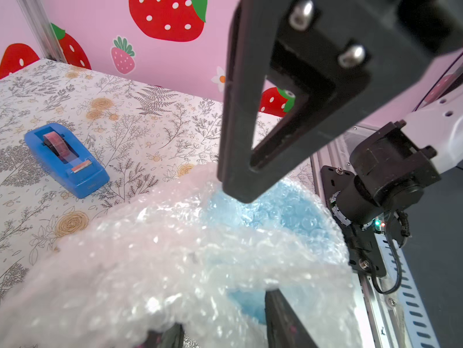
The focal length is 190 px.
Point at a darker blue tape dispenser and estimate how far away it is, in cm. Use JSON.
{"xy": [62, 155], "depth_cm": 28.5}
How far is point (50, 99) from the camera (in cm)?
41.6
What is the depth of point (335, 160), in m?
0.428
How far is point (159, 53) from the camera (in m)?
0.492
